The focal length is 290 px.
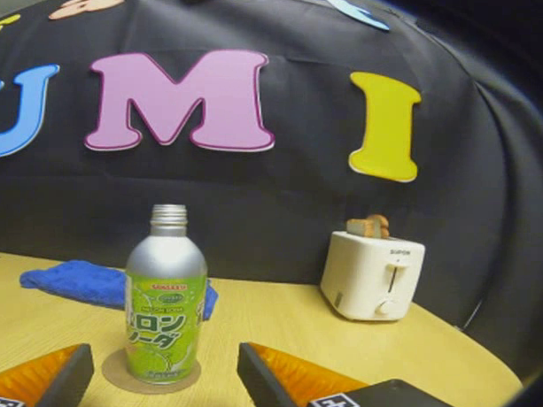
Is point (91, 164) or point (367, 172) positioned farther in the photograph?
point (367, 172)

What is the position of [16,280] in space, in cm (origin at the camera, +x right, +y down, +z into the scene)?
(-49.0, 16.3, 36.4)

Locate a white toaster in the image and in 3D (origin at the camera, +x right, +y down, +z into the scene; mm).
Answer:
(373, 275), at (176, 121, 435)

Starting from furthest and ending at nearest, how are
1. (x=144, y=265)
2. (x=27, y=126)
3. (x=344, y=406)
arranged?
1. (x=27, y=126)
2. (x=144, y=265)
3. (x=344, y=406)

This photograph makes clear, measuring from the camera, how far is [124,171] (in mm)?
517

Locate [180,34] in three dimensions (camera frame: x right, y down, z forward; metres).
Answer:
(-0.147, -0.436, 0.504)

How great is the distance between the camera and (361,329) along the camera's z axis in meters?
0.415

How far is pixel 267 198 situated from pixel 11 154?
23.77 inches

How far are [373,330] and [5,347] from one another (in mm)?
531

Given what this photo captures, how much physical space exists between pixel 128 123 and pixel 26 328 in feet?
1.538

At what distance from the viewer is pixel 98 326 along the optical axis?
0.936ft

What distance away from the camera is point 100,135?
0.492 meters

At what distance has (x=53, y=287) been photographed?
351 mm

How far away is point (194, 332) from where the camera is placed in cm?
21.2

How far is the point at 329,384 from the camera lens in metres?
0.097

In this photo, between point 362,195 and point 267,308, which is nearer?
point 267,308

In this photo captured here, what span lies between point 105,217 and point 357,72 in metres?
0.680

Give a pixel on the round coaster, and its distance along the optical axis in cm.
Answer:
[148,387], 18.7 cm

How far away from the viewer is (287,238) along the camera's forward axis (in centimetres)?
60.1
